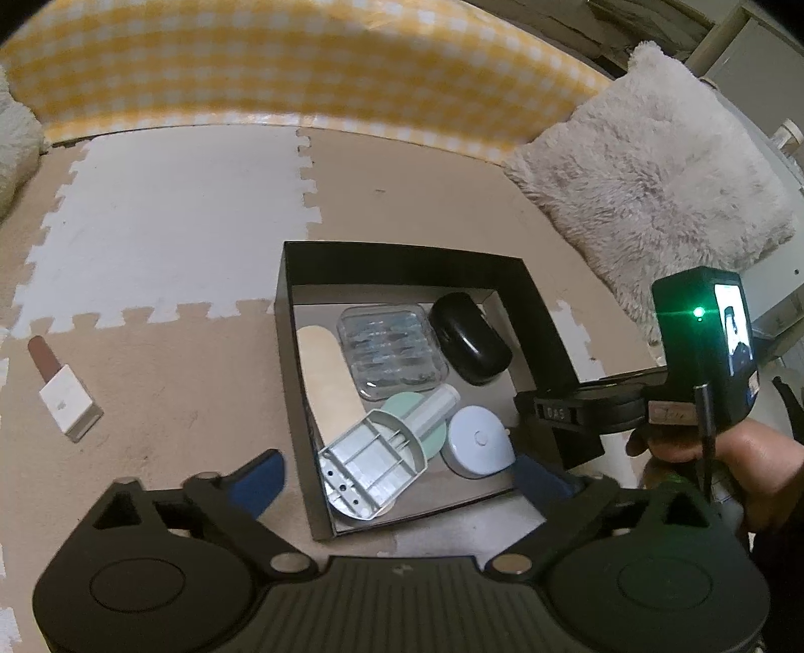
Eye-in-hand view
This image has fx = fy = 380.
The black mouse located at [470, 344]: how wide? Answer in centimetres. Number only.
4.5
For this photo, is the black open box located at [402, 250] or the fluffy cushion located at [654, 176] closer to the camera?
black open box
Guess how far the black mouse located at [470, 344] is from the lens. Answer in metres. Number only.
0.289
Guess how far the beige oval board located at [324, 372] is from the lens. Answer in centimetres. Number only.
24.7
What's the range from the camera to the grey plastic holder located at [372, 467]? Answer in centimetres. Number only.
21.4
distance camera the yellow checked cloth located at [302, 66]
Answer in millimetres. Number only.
314
